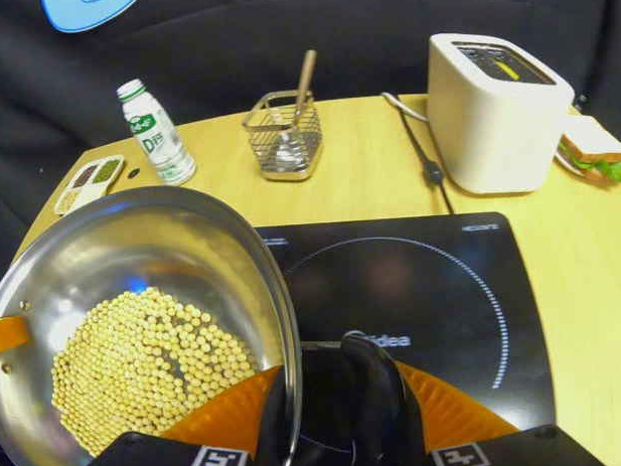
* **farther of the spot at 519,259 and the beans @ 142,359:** the spot at 519,259
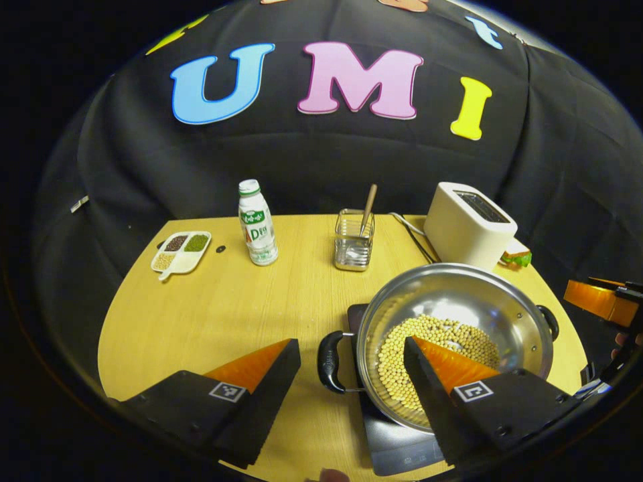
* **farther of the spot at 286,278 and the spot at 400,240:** the spot at 400,240
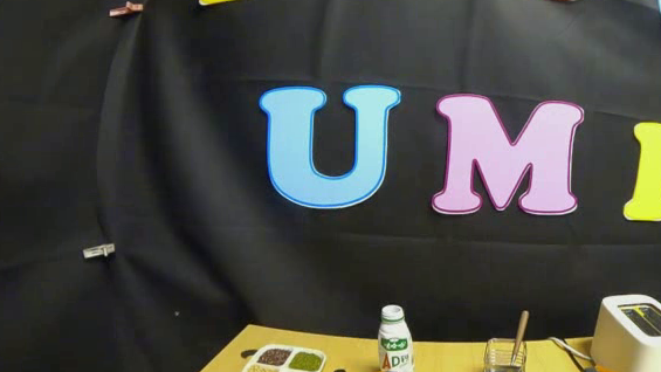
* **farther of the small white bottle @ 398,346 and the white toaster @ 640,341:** the small white bottle
